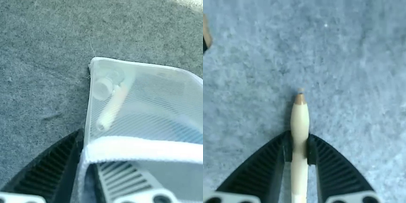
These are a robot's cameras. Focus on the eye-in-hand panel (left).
Operator: Camera distance of the spot at pixel <25, 54>?
Robot: 0.283 m.
Operator: In three-dimensional space, how far apart are the spot at pixel <25, 54> and the spot at pixel <7, 59>?
Robot: 0.025 m.
Operator: What's the distance to the spot at pixel <7, 59> from the camera position?
Robot: 0.281 m.
Operator: Please report the distance between the lens and the spot at pixel <192, 96>.
Robot: 0.274 m.
